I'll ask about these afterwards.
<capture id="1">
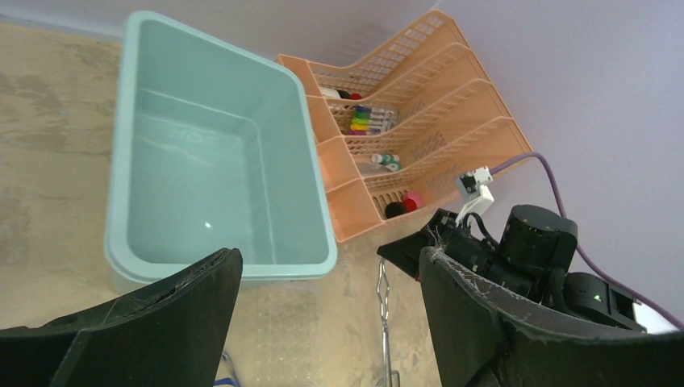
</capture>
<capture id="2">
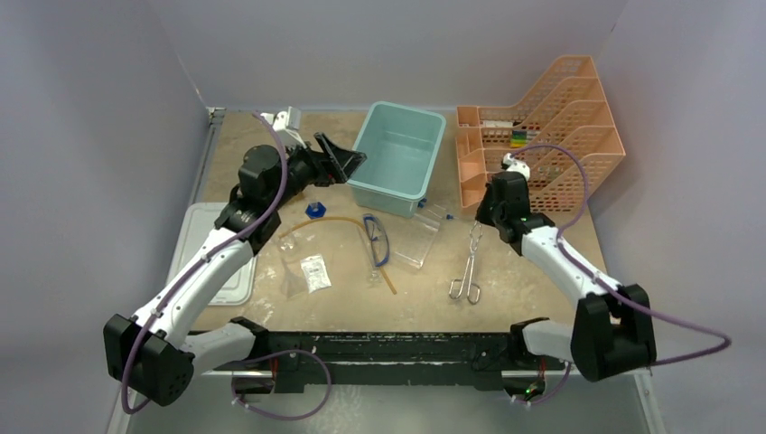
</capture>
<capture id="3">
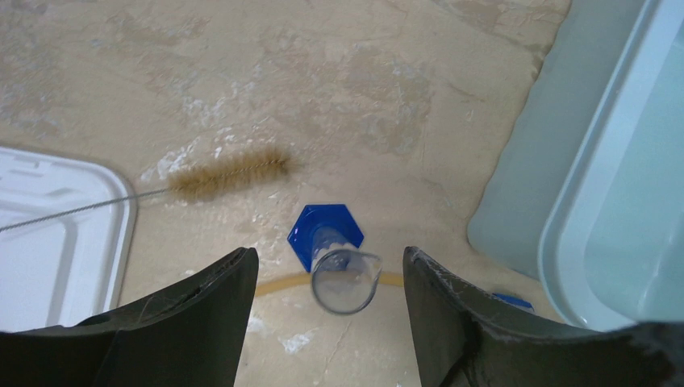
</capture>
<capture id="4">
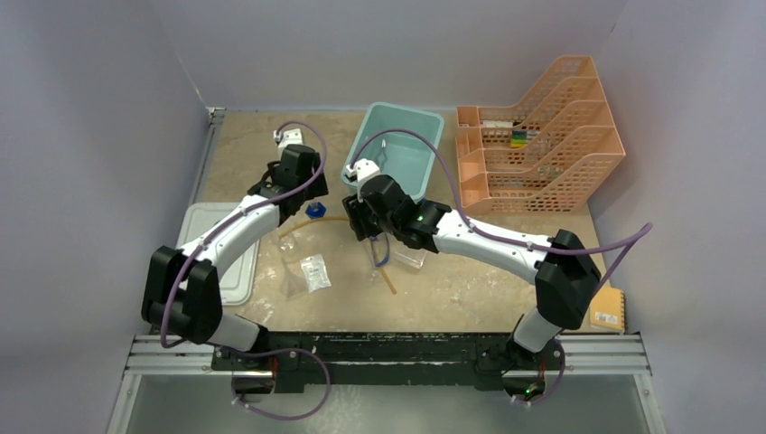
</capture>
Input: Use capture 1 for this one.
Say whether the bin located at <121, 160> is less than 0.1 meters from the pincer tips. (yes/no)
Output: no
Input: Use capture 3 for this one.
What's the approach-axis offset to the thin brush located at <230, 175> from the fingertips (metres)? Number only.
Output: 0.11
